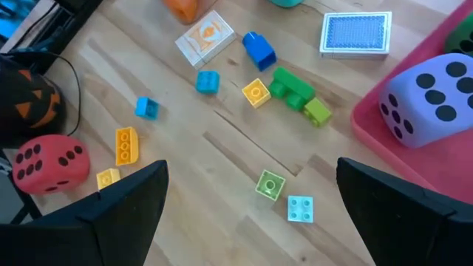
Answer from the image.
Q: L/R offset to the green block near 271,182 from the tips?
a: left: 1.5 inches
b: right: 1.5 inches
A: b
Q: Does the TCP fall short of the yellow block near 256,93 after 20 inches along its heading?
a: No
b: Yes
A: a
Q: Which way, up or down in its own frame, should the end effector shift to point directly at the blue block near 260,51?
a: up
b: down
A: a
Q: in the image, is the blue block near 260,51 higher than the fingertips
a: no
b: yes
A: b
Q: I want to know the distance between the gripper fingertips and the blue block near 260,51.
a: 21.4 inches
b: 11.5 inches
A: b
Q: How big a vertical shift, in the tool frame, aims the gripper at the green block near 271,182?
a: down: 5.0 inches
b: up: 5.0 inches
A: a
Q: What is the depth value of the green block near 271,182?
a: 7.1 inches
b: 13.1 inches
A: b
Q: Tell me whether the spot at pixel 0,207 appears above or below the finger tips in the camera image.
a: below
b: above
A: a
